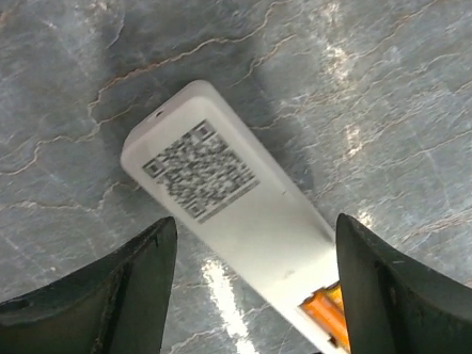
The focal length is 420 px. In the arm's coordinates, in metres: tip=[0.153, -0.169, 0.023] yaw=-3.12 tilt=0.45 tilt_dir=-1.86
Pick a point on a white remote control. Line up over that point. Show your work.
White remote control: pixel (234, 199)
Going straight down, the gripper lands at: (254, 229)
Error right in the picture: about -0.007 m
Error up in the picture: about 0.015 m
Picture right, in the arm's axes = (cos(yaw), sin(yaw)) = (cos(-3.12), sin(-3.12)) = (-1.000, -0.022)
Picture up, in the arm's axes = (-sin(yaw), cos(yaw)) = (0.022, -1.000)
Move = error right * picture right + error up * picture up = -0.007 * (-1.000, -0.022) + 0.015 * (0.022, -1.000) = (0.007, -0.015) m
Goal = tip + move = (0.153, -0.169) + (0.007, -0.015) = (0.160, -0.184) m
Distance to move = sqrt(0.007^2 + (-0.015)^2) = 0.017 m
Lined up already (within 0.02 m)? 0.017 < 0.02, so yes
